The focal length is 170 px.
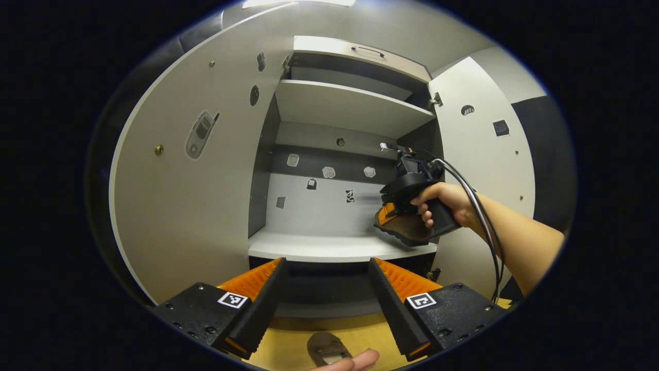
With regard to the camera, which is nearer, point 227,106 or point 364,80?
point 227,106

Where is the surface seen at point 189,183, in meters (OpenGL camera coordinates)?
(-0.112, 0.004, -0.096)

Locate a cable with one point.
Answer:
[481,211]

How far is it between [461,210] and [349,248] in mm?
255

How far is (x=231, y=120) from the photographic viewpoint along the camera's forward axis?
15.2cm

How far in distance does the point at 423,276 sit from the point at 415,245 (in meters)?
0.177

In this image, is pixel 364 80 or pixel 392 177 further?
pixel 392 177

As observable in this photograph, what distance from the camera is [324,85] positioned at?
0.346m

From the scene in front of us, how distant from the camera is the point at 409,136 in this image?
533mm

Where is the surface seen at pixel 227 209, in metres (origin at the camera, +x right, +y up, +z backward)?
(-0.128, -0.032, -0.177)

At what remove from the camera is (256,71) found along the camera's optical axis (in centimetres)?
16.1

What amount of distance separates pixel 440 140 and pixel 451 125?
0.212ft

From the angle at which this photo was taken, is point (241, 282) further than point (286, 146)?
No

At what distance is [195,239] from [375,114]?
1.776ft

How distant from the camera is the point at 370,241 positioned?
16.64 inches

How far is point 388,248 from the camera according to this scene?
0.351 metres

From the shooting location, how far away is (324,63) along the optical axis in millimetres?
386

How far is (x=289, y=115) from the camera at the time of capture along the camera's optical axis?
19.90 inches
